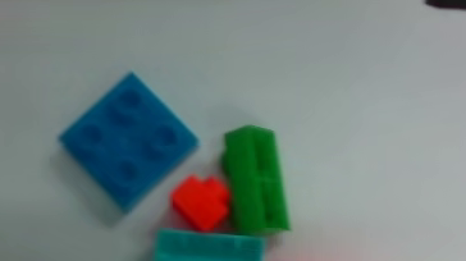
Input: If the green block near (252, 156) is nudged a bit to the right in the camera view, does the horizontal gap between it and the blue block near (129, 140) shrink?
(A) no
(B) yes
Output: A
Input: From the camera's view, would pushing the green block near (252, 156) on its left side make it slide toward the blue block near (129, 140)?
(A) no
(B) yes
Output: A
